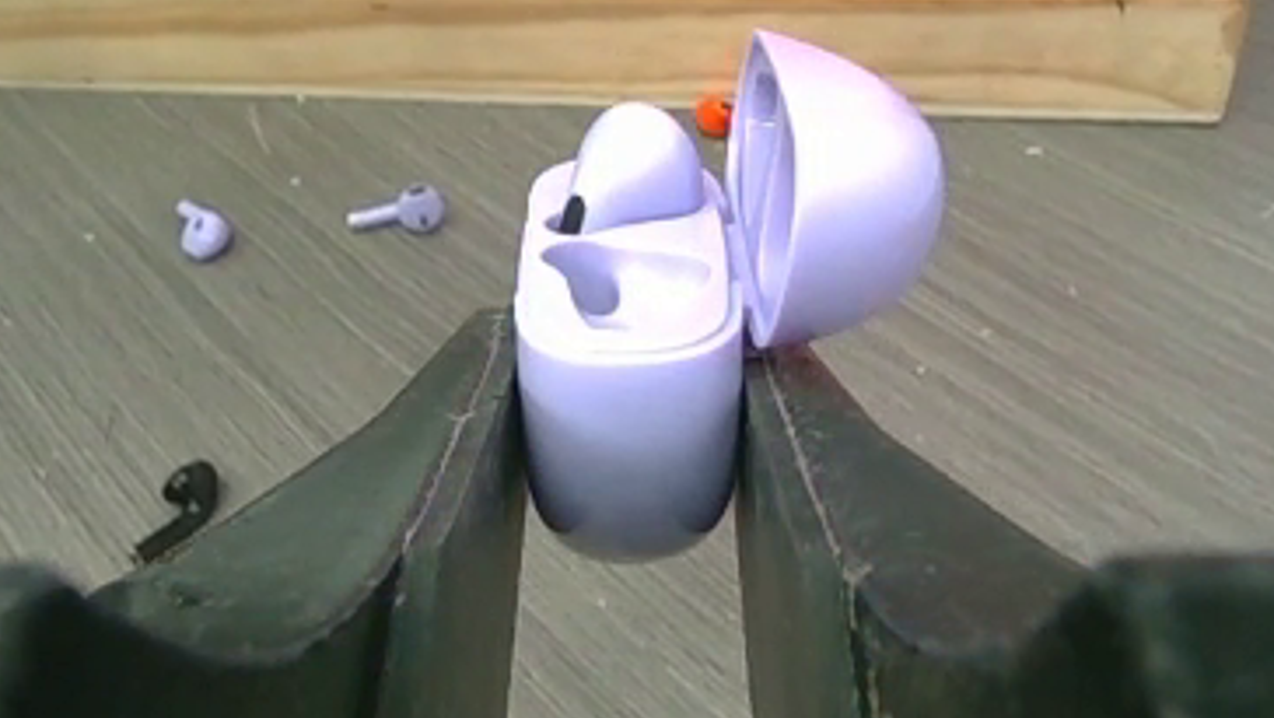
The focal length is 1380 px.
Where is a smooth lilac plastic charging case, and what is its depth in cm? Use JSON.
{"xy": [642, 320], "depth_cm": 11.9}
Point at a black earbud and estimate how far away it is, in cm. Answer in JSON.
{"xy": [190, 488], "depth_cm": 37.2}
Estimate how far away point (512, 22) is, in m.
0.511
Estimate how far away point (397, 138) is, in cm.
51.7
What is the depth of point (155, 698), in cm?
4.4
